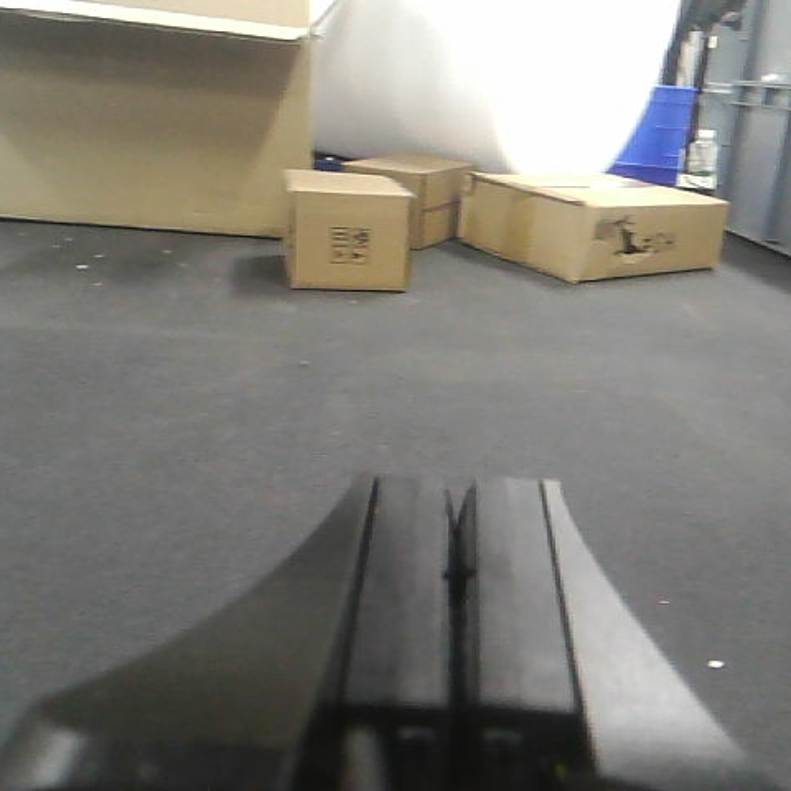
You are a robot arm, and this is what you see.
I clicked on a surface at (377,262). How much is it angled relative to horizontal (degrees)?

88

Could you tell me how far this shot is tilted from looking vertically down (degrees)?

67

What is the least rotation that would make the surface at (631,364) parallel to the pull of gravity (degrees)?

90

